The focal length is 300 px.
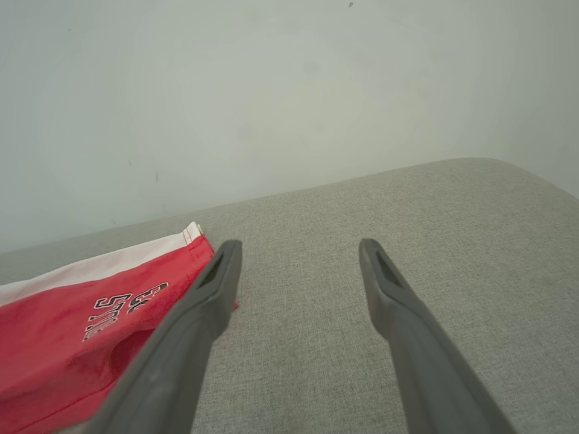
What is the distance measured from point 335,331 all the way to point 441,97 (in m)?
0.462

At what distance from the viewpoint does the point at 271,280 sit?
0.798ft

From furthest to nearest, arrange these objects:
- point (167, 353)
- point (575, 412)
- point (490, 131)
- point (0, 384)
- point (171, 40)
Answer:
point (490, 131)
point (171, 40)
point (0, 384)
point (575, 412)
point (167, 353)

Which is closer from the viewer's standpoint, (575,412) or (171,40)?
(575,412)

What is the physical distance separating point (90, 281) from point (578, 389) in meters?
0.354

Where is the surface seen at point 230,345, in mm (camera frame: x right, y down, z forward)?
(-39, 86, 201)

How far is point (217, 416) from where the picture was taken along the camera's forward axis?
0.167 m

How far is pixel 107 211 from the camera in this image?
56.0 centimetres

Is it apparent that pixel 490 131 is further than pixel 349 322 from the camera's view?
Yes

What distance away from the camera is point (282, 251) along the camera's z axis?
0.898 ft

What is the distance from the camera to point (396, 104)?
0.486 meters

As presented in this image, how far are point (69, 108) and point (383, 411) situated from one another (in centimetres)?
56.4

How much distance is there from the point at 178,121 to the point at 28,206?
1.063 feet

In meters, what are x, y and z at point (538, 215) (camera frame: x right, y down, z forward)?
(0.238, -0.001, 0.263)

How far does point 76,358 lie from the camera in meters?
0.169

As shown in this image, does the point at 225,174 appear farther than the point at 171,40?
Yes

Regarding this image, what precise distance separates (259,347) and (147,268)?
0.140 meters

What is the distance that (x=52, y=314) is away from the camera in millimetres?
229

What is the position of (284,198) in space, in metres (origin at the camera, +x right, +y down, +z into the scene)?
(-0.006, -0.023, 0.377)

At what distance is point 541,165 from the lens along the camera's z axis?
56.8cm

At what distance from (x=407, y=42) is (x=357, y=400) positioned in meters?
0.486

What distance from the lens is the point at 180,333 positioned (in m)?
0.072

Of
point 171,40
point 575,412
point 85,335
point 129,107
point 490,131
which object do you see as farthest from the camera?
point 490,131
